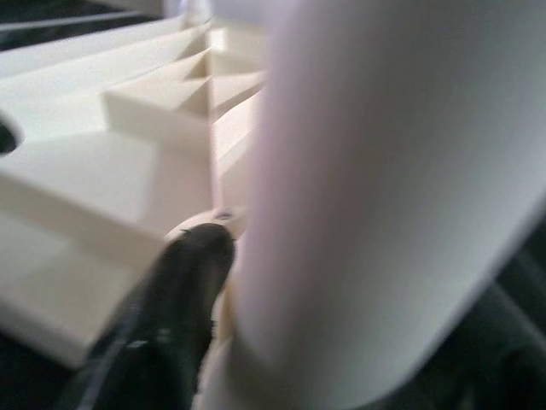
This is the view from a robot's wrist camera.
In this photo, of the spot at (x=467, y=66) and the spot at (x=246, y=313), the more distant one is the spot at (x=246, y=313).
